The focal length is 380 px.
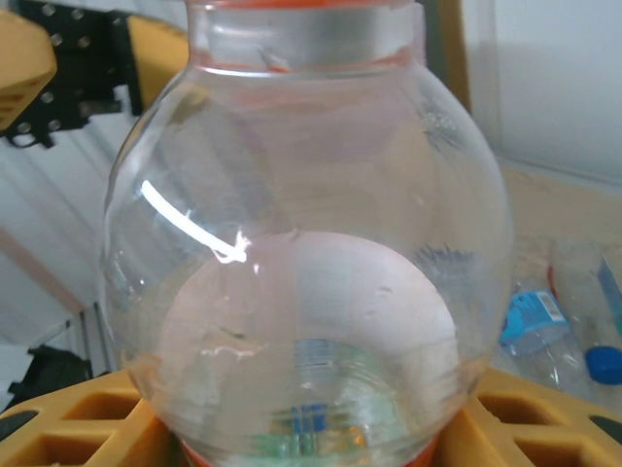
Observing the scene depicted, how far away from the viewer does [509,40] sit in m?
0.637

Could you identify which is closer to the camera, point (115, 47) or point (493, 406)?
point (493, 406)

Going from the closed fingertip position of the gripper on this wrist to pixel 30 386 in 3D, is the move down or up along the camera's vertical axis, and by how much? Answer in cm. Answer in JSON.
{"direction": "down", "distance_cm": 13.7}

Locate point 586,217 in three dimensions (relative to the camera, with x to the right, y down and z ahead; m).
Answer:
(0.379, -0.019, 0.518)

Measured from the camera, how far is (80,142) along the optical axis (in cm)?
66.3

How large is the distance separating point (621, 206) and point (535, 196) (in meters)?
0.104

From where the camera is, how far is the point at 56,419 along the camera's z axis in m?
0.062

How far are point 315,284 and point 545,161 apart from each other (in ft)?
2.656

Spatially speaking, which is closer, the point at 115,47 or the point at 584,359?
the point at 115,47

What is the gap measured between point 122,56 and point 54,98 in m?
0.049

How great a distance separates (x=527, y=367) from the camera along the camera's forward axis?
368 millimetres

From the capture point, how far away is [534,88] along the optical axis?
2.126 feet

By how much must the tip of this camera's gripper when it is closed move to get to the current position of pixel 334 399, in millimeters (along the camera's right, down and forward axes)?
(2, -17, -54)

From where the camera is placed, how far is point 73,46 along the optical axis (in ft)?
0.725

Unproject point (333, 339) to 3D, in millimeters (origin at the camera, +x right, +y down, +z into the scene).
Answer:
(3, 11, 41)

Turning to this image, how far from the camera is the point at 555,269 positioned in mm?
469

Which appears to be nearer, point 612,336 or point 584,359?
point 584,359

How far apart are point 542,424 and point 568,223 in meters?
0.557

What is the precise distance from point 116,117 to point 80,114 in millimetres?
508

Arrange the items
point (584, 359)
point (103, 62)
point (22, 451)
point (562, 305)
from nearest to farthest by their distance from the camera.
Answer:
1. point (22, 451)
2. point (103, 62)
3. point (584, 359)
4. point (562, 305)

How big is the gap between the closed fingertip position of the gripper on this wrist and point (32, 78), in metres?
0.152

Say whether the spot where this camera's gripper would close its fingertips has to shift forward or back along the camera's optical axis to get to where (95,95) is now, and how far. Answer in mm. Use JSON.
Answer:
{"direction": "forward", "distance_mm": 146}

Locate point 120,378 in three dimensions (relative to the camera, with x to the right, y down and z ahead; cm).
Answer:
(-3.7, 2.9, 7.6)

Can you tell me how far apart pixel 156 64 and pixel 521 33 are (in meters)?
0.621

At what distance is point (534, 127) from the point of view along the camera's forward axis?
0.689 meters

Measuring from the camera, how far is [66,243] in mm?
711

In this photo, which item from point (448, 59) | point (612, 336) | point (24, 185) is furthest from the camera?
point (448, 59)
